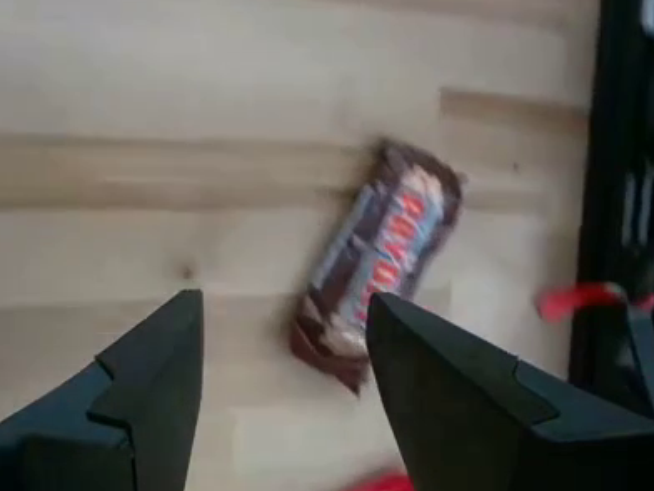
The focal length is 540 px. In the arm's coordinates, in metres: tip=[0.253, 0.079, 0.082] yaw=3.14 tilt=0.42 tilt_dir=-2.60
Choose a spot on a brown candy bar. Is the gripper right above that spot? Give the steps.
Brown candy bar: at (376, 263)
Spot straight below the gripper: (187, 242)
Offset right in the image ~ 0.068 m
Offset up in the image ~ -0.010 m
Image right, in the arm's axes = (cos(yaw), sin(yaw)) = (cos(3.14), sin(3.14)) = (-1.000, 0.002)
Image up, in the arm's axes = (-sin(yaw), cos(yaw)) = (-0.002, -1.000)
Move = offset right * image right + offset up * image up = 0.068 * (-1.000, 0.002) + (-0.010) * (-0.002, -1.000) = (-0.068, 0.010) m
New position = tip + move = (0.253, 0.079) + (-0.068, 0.010) = (0.185, 0.089) m
Length of the move = sqrt((-0.068)**2 + 0.010**2) = 0.069 m
Lined up (within 0.02 m)? 0.069 >= 0.02, so no
